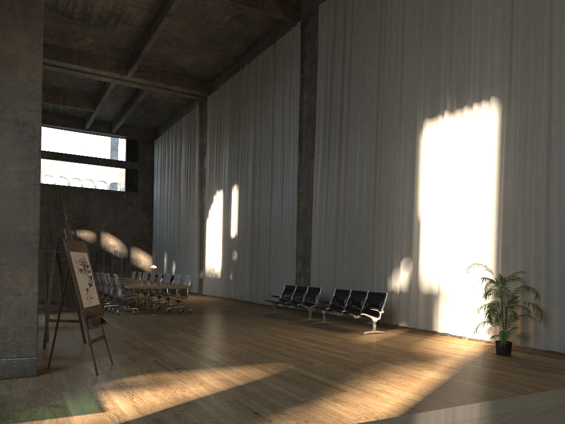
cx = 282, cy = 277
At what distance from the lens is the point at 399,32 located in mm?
10845

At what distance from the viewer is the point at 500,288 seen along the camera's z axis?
24.7 ft

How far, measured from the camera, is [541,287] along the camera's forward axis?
7.85 meters

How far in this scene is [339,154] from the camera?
12662 millimetres

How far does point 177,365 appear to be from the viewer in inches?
242

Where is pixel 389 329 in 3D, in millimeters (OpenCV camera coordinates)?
(2324, 1137, 10555)

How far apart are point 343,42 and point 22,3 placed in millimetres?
9103

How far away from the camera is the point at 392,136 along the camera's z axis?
10.9 metres

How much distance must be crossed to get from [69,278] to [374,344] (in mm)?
5068

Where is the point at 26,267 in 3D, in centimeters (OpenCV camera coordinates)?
(-279, -11, 529)

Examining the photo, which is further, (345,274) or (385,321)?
(345,274)

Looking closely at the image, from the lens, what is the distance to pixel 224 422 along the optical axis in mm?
3953

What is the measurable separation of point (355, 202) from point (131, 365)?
764 cm

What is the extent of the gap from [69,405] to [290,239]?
10.9 metres

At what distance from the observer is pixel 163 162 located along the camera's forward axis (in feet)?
88.6

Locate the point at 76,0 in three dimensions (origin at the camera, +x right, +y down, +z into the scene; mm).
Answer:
(-6332, -8523, 14939)

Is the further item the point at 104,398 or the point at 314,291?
the point at 314,291

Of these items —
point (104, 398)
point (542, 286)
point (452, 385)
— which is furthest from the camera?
point (542, 286)

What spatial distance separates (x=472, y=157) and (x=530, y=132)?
1.14 meters

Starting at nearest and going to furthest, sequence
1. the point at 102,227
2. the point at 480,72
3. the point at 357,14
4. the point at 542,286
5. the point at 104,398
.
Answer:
the point at 104,398 → the point at 542,286 → the point at 480,72 → the point at 357,14 → the point at 102,227

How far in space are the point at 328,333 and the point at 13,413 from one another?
6.44 m

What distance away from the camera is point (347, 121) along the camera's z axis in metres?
12.4

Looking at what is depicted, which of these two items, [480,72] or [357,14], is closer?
[480,72]
